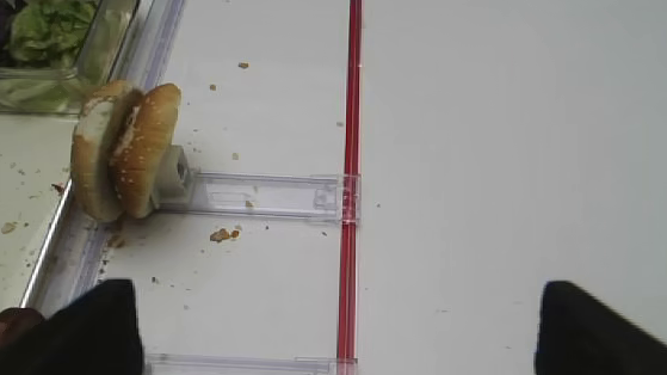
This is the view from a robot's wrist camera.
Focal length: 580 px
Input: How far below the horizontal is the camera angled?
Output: About 55°
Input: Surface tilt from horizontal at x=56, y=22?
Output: About 16°
